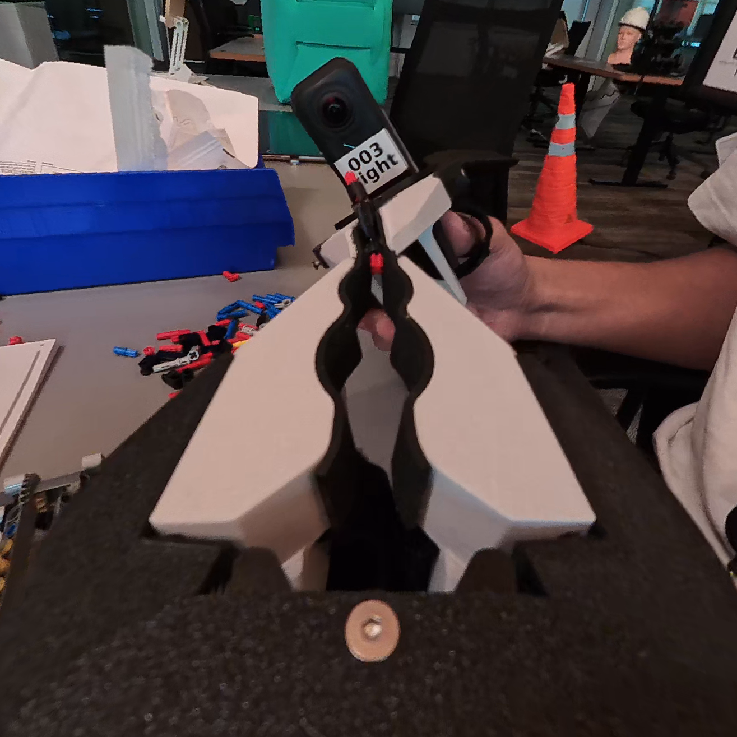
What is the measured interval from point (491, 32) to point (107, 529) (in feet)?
4.319

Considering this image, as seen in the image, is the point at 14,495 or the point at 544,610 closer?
the point at 544,610

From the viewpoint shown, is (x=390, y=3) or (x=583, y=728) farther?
(x=390, y=3)

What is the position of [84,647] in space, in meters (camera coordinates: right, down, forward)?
(-0.032, 0.031, 0.057)

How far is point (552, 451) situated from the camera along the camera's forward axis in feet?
0.252

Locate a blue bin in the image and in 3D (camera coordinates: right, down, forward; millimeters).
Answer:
[74,221], at (-230, -117, 349)

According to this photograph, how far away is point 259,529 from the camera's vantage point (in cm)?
6.8

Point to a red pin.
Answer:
(374, 260)

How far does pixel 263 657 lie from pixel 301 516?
2.1cm

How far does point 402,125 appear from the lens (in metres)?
1.231

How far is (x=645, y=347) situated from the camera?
333mm

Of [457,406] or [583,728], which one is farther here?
[457,406]

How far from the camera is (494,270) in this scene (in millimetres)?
260

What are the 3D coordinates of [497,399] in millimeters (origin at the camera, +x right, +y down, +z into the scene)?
(25, 5, 86)

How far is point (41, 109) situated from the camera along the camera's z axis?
1.405 feet

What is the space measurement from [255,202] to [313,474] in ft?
1.173

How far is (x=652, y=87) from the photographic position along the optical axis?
2.794 metres

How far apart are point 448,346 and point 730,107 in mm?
684

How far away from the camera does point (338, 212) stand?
566mm
